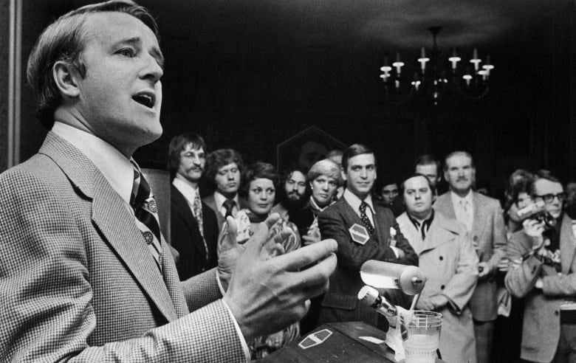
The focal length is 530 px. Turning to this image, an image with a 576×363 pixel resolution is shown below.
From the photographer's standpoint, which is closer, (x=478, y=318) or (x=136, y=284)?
(x=136, y=284)

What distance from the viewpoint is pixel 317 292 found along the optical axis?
3.34 ft

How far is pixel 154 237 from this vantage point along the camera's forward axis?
1418 mm

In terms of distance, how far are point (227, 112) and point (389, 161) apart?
1104 millimetres

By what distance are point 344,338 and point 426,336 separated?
2.44ft

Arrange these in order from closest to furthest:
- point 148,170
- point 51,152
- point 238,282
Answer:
1. point 238,282
2. point 51,152
3. point 148,170

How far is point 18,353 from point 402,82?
301 centimetres

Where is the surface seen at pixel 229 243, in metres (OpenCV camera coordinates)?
(-0.19, 0.20, 1.69)

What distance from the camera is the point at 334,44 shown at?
3434 millimetres

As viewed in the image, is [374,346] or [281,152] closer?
[374,346]

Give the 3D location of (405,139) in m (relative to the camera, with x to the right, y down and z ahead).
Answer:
(0.78, -0.28, 3.51)

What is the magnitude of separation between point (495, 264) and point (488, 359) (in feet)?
2.00

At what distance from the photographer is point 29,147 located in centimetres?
249

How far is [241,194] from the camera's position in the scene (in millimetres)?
3318

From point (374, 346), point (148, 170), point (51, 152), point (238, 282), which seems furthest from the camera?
point (148, 170)

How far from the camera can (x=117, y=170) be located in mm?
1350

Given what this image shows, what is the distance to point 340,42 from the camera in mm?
3434

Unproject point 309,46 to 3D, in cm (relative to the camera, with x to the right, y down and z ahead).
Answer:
(14, -87, 342)

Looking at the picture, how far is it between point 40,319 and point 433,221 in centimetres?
289

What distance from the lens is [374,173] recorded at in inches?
136

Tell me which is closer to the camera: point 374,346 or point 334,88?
point 374,346

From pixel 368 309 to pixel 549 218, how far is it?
4.59ft

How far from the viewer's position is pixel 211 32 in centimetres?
329
